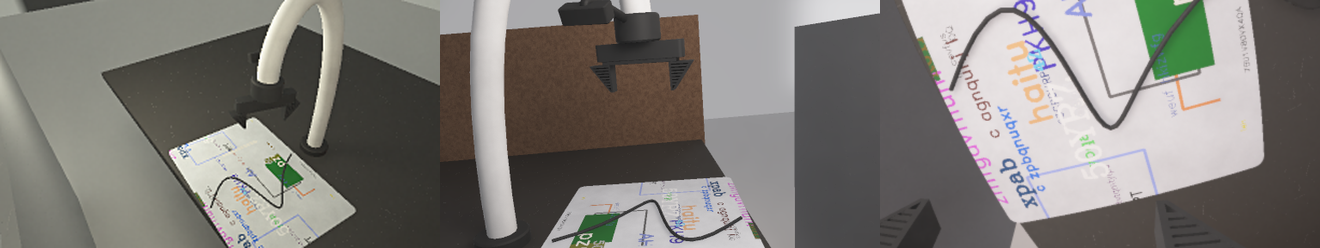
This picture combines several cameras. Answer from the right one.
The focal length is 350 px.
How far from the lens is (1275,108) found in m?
0.382

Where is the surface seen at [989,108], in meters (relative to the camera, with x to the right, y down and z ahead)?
(-0.127, -0.017, 0.385)

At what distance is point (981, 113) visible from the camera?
38.8cm

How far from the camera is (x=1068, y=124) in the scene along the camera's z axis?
39.3 centimetres

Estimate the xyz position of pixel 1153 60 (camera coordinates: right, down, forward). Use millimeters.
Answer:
(55, -65, 349)

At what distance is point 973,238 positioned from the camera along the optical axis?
84.8cm

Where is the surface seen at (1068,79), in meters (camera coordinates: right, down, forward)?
(-0.033, -0.047, 0.367)

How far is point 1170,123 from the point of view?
39.2 cm

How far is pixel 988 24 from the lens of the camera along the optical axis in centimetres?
33.7

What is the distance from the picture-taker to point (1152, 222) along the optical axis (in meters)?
0.471

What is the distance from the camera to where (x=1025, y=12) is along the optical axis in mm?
332

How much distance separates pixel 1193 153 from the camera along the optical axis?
1.353 ft
